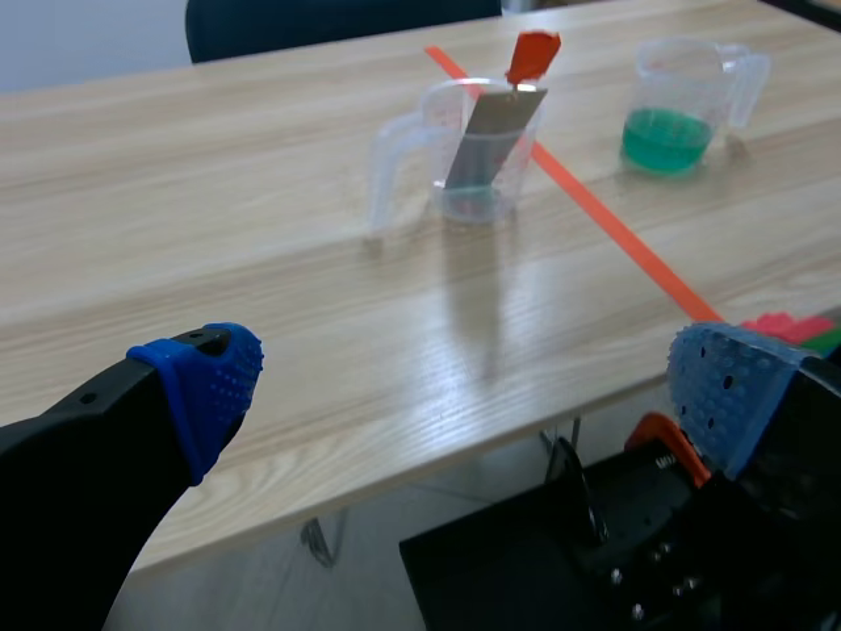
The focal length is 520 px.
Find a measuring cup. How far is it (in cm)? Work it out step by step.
Location: (697, 86)
Endpoints: (683, 170), (707, 42)
Size in the image = √((707 − 683)² + (170 − 42)²) = 130 px
Physical size ≈ 11.0 cm
Depth = focal length × physical size ÷ size in the image = 520 × 11.0 ÷ 130 = 44.0 cm
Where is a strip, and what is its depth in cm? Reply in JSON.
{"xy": [693, 305], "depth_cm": 36.6}
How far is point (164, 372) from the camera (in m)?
0.09
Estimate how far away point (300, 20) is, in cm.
67.3
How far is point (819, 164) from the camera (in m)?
0.48
